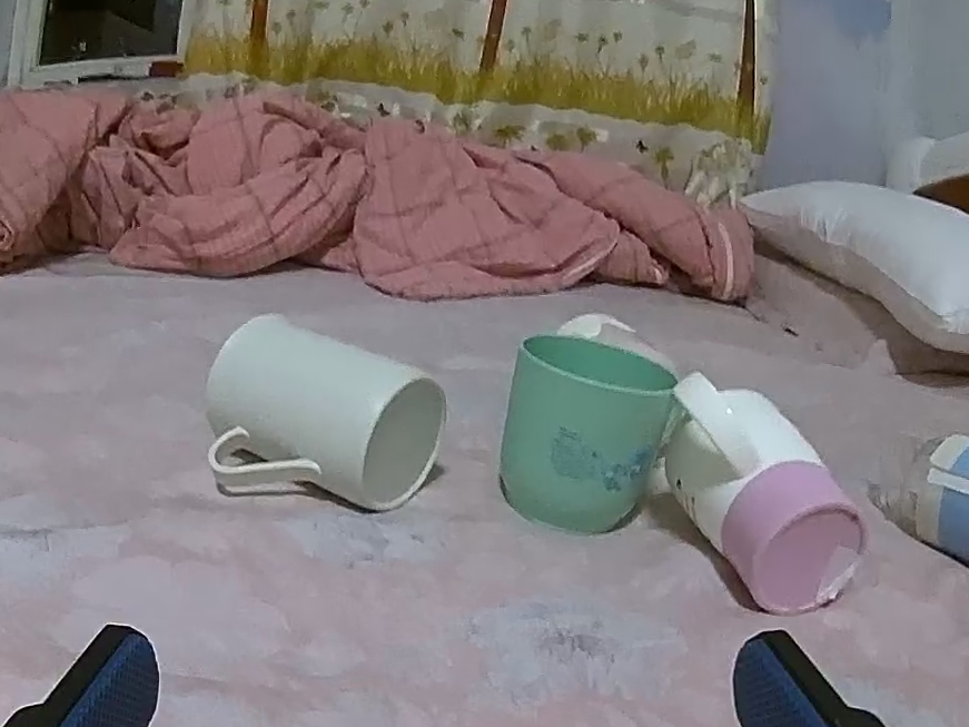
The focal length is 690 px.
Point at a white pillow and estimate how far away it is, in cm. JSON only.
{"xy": [953, 281], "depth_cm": 69.5}
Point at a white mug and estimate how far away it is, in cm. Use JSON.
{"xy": [335, 416], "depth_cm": 32.3}
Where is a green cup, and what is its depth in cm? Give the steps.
Position in the image: (589, 411)
Edge pixels: (506, 417), (655, 454)
Span in the image = √((655 - 506)² + (454 - 417)²) = 154 px
Real span ≈ 8.0 cm
Depth = focal length × real span / span in the image = 690 × 8.0 / 154 = 35.8 cm
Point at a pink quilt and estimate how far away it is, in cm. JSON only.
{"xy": [236, 185], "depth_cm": 94.3}
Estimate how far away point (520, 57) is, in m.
1.17
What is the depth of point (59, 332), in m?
0.58
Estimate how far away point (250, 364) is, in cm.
35.0
